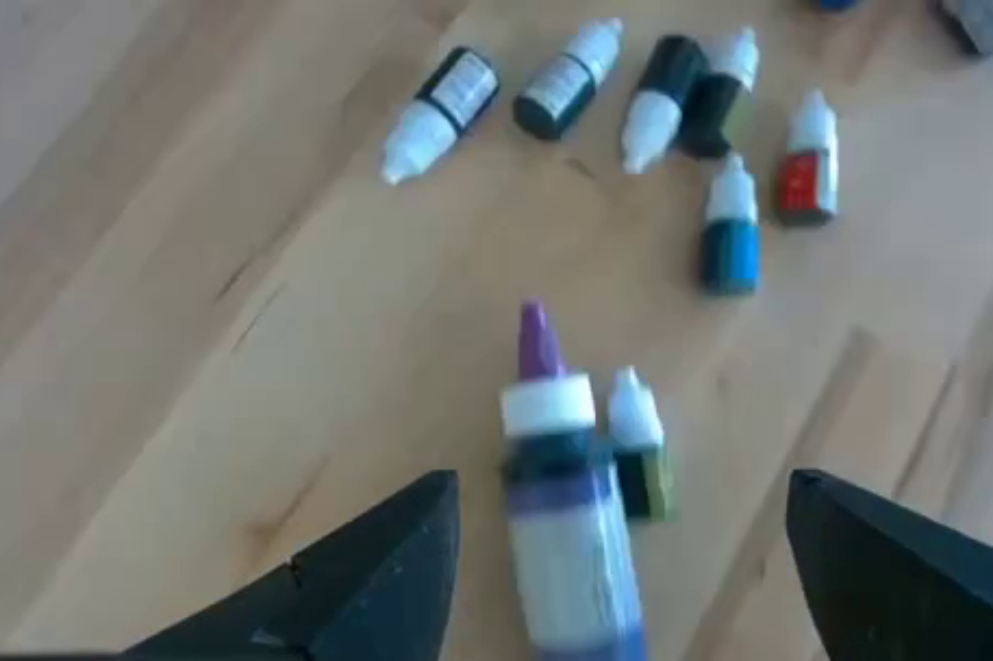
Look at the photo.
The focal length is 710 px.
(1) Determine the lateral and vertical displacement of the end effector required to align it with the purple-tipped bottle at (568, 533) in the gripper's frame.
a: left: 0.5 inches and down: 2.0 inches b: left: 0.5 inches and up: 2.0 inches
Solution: a
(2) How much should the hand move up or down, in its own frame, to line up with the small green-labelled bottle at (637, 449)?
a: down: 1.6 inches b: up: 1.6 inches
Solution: a
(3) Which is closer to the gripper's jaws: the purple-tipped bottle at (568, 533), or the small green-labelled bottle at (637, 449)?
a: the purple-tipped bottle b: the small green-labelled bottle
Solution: a
